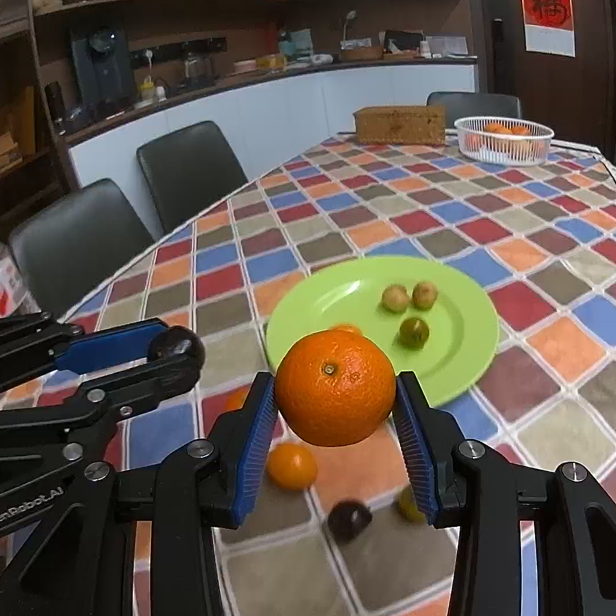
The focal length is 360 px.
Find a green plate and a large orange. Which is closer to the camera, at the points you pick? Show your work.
Green plate: at (344, 291), depth ≈ 39.5 cm
Large orange: at (334, 381), depth ≈ 10.5 cm
Depths: 10.5 < 39.5
Answer: large orange
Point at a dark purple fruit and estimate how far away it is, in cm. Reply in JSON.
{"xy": [350, 517], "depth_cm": 18.5}
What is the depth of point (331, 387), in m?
0.104
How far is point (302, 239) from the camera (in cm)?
53.1
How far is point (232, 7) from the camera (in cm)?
156.0
